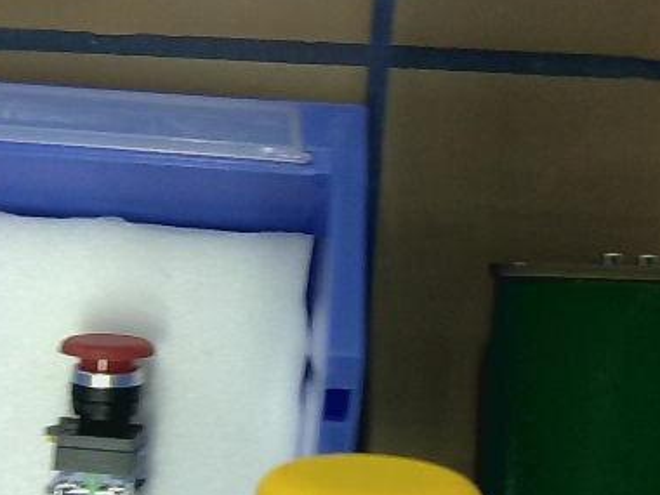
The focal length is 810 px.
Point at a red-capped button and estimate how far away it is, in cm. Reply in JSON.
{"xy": [103, 351], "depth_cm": 33.0}
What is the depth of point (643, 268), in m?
0.37
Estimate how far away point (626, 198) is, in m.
0.37
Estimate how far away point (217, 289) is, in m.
0.34
